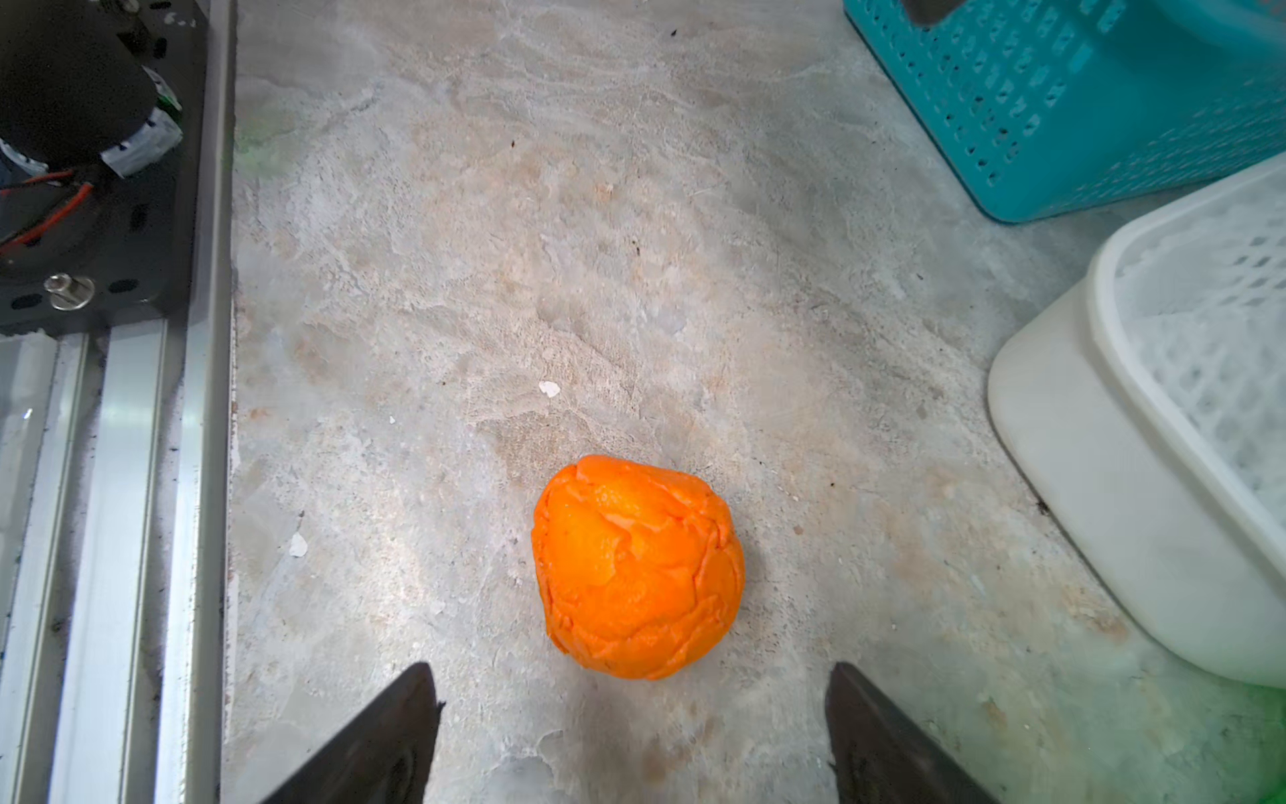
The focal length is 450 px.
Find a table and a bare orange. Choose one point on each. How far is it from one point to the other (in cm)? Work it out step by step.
Table: pixel (627, 243), depth ≈ 23.3 cm
Bare orange: pixel (637, 567), depth ≈ 11.6 cm
Gap across the image ≈ 12.1 cm
Depth gap = 23.3 − 11.6 = 11.7 cm
Straight-line distance = √(gap across the image² + depth gap²) = √(12.1² + 11.7²) = 16.8 cm
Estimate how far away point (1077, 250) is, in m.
0.245
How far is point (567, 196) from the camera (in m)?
0.242
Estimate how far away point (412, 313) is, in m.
0.212
